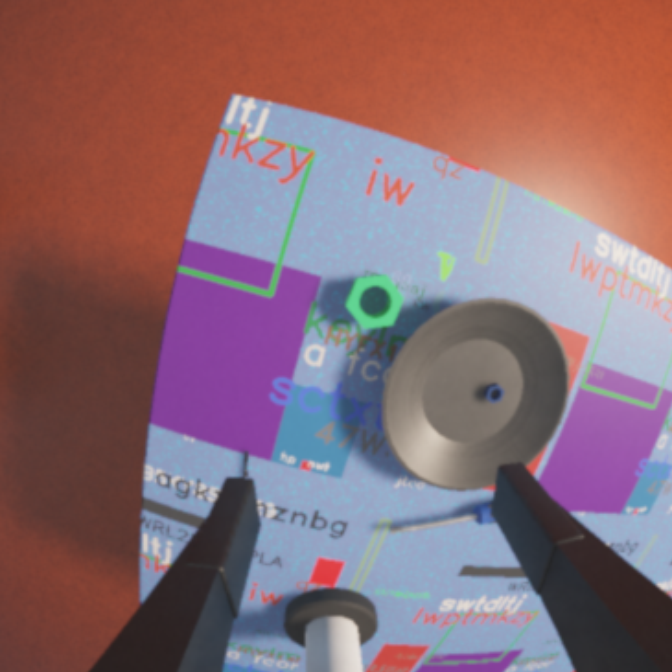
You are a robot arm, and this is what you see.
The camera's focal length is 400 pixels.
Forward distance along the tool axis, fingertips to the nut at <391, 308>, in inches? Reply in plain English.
The axial distance from the jaws to the nut at <391, 308> is 5.8 in.

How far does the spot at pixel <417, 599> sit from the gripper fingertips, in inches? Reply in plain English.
The gap from the gripper tips to the spot at pixel <417, 599> is around 11.8 in.

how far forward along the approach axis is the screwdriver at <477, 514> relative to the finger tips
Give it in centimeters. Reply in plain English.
The gripper's remaining advance to be level with the screwdriver at <477, 514> is 15.1 cm.

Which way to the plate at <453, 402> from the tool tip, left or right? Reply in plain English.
To bring the tool in line with the plate at <453, 402>, nudge it right.

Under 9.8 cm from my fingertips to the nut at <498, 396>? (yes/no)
no

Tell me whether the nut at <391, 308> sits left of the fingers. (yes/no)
no

